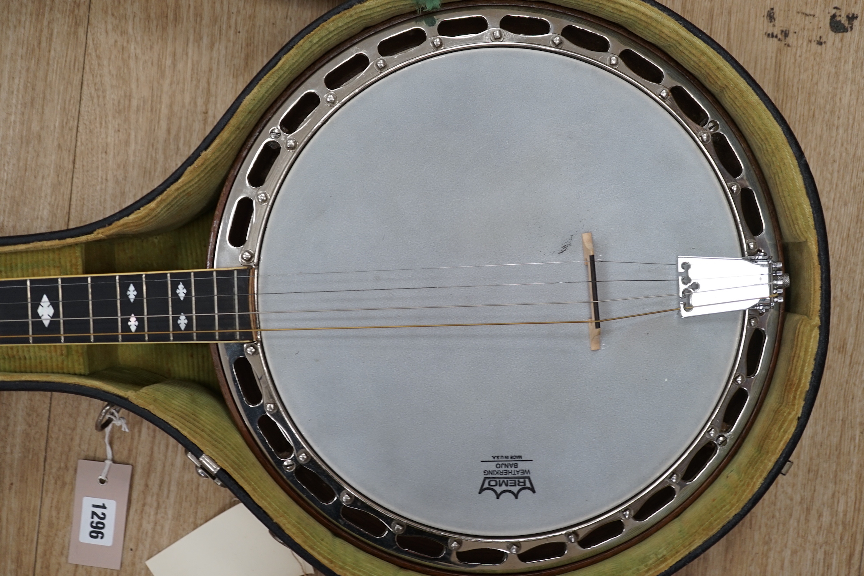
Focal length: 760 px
Determine the physical width of the banjo drumhead at 476,217. Report lengths in millimetres. Number only.
266
Determine the physical width of the auction tag at 99,515. Report lengths in millimetres. Number only.
35
Determine the physical width of the 1296 number tag at 97,521. Report lengths in millimetres. Number only.
21
Before I go further, how long is the auction tag at 99,515 in millimetres? Number only.
70
What does the fret wire at 236,311 measure lengthwise in millimetres? Number only.
38
How far is the auction tag at 99,515 from me, looking through this camera in millimetres? Number only.
508
